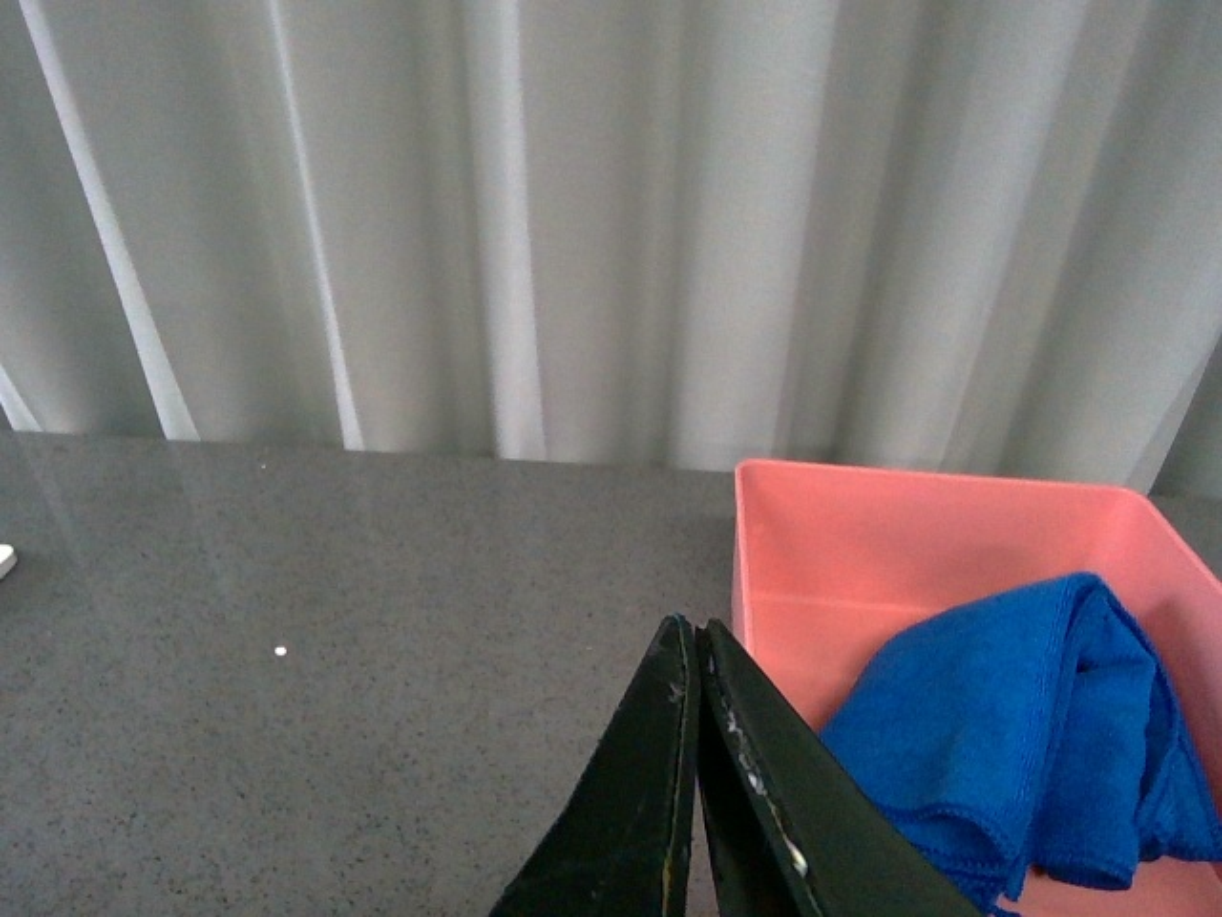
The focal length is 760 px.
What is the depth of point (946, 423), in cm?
59.5
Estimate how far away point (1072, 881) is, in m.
0.33
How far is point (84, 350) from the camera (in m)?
0.68
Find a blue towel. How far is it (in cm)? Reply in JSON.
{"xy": [1012, 730], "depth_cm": 33.0}
